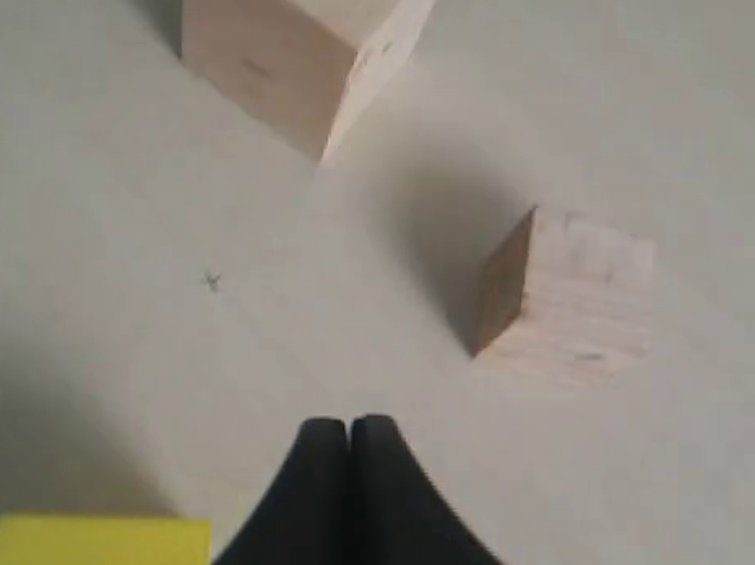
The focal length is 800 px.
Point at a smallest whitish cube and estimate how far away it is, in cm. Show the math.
Location: (565, 284)
Edges: (484, 284), (652, 311)
Size in the image = √((652 − 484)² + (311 − 284)²) = 170 px
Physical size ≈ 6.7 cm
Distance from the camera = focal length × physical size / size in the image = 800 × 6.7 / 170 = 31.5 cm
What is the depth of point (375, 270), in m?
0.346
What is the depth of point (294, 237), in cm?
34.4
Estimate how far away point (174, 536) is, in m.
0.231
